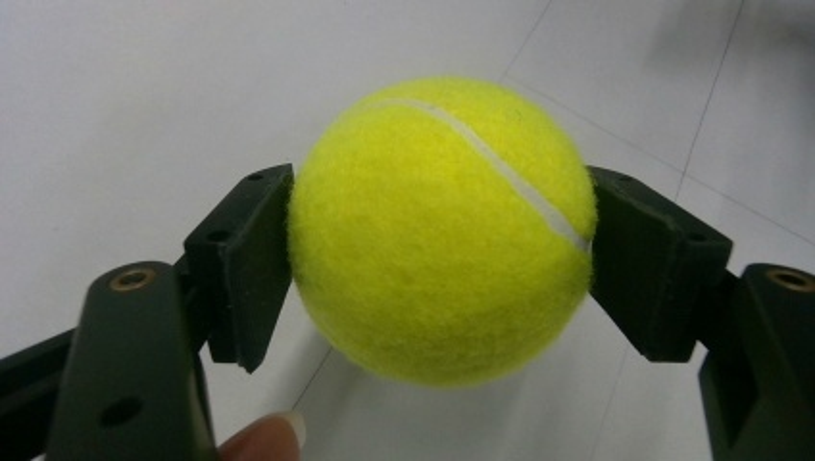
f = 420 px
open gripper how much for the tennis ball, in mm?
about 67 mm
